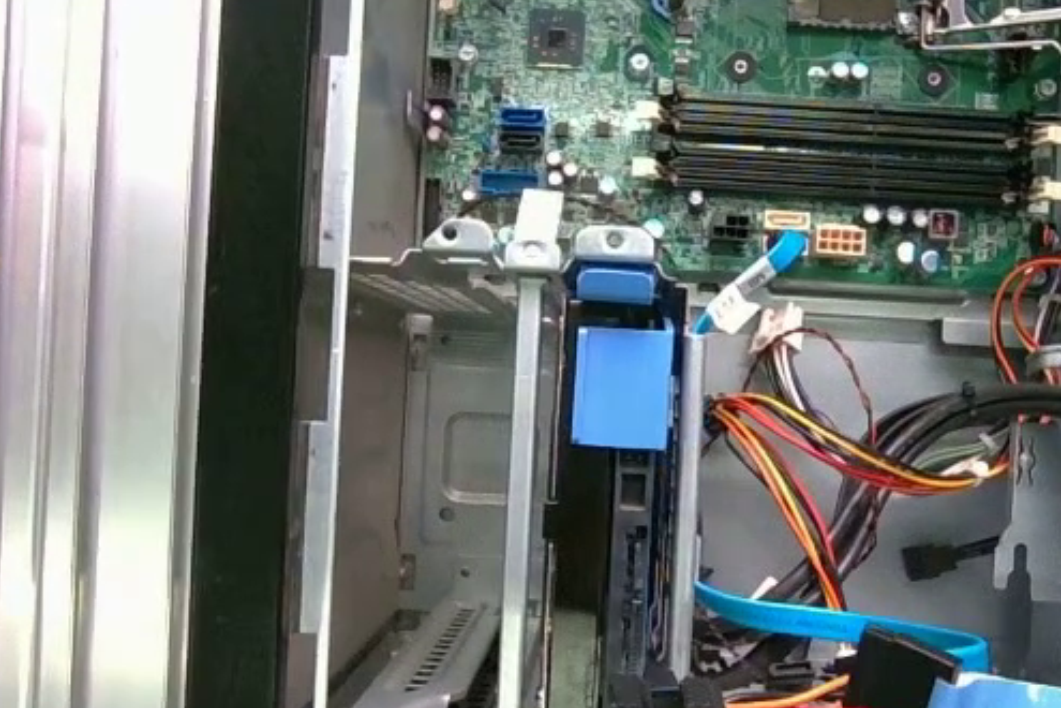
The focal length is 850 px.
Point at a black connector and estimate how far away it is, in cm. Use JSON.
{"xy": [899, 670], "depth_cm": 14.2}
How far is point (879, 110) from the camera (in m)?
0.325
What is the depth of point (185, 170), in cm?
34.5
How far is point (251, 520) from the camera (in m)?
0.171
